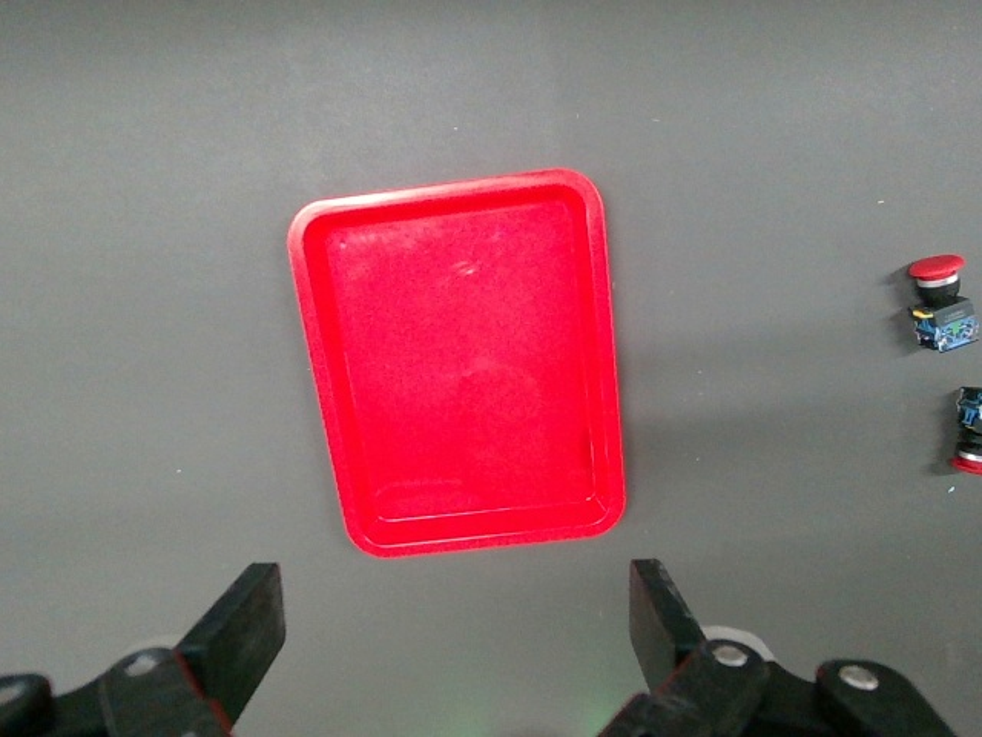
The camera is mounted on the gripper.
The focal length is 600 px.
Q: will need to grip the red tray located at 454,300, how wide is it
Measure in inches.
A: 10.4in
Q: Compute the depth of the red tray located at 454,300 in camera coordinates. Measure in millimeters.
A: 533mm
